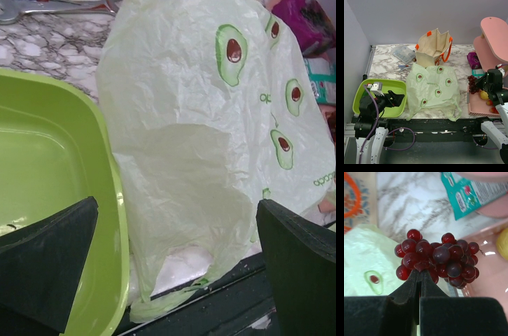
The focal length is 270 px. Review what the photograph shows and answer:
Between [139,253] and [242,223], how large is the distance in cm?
12.9

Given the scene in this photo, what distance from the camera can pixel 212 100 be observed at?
0.25 m

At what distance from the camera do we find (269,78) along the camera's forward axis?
315 mm

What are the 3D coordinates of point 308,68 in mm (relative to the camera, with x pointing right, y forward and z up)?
(338, 634, 240)

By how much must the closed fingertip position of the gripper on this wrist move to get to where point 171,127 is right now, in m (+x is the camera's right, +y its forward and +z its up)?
(-0.001, 0.112, 0.059)

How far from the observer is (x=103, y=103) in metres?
0.30

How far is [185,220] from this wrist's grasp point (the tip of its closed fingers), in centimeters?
16.6

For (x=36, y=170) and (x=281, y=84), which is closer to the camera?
(x=36, y=170)

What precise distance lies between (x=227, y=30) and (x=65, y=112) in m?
0.20

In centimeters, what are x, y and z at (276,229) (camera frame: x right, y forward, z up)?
(4.7, 11.5, -2.7)

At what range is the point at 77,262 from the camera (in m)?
0.13

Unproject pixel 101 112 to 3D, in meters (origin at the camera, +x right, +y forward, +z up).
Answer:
(-0.072, 0.308, 0.061)

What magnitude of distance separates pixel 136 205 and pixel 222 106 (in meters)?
0.14

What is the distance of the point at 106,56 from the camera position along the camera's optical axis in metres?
0.29

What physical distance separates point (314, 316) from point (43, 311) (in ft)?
0.31

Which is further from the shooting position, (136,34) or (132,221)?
(132,221)

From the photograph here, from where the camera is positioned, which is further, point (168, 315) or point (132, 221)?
point (168, 315)

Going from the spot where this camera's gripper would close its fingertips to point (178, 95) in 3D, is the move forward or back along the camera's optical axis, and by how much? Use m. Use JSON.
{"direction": "forward", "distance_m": 0.106}

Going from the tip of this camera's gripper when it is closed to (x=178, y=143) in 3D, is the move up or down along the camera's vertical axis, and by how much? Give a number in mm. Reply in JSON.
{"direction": "up", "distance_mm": 45}

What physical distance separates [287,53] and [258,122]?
19.2 centimetres

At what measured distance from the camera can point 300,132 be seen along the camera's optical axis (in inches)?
15.60

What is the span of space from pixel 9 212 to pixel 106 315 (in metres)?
0.16

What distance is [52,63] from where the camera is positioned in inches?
15.69

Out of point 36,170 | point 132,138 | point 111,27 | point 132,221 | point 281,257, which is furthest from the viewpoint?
point 111,27

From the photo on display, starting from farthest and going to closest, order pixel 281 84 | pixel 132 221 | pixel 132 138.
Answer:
pixel 281 84, pixel 132 221, pixel 132 138

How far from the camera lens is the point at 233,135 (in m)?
0.25

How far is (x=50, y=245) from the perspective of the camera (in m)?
0.10
